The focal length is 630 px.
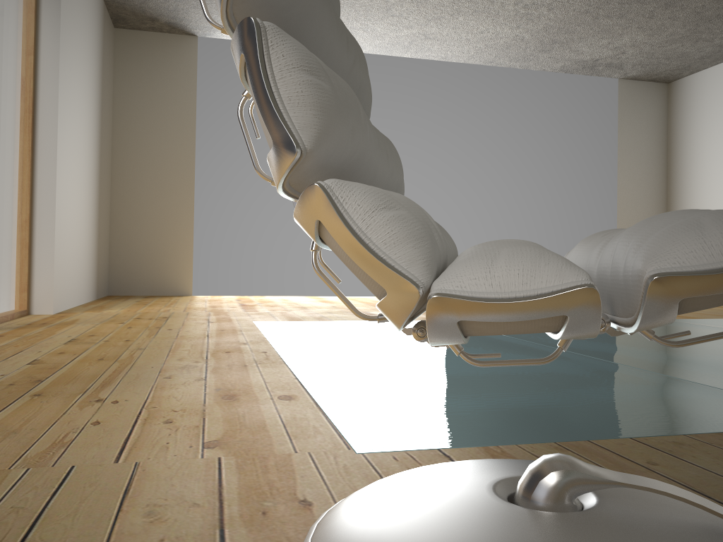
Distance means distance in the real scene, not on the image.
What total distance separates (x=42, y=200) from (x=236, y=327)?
1500 mm

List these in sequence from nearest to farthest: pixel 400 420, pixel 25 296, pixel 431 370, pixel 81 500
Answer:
pixel 81 500
pixel 400 420
pixel 431 370
pixel 25 296

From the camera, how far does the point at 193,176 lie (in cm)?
588

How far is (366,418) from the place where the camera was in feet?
4.29

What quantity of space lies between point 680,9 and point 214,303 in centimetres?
446

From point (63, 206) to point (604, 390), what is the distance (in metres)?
3.37

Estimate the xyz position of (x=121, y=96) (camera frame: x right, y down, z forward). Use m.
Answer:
(-2.20, -1.43, 5.74)

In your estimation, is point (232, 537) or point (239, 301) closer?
point (232, 537)

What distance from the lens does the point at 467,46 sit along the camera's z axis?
6055mm

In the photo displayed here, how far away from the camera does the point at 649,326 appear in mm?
476

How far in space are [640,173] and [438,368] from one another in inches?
236

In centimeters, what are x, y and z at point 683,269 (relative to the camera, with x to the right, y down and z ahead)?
(22, 1, 43)

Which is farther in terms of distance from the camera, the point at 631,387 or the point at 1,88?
the point at 1,88

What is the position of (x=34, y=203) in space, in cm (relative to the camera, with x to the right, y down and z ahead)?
(-190, -28, 363)

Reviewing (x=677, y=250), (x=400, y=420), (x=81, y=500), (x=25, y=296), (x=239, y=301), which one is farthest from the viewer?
(x=239, y=301)

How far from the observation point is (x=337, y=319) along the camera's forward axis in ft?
11.9

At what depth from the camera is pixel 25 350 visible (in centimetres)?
220

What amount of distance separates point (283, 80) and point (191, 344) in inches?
81.8

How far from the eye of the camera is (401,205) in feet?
1.70

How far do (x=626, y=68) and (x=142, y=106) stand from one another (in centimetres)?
496

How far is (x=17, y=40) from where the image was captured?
336cm

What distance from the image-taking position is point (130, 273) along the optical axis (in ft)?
18.8
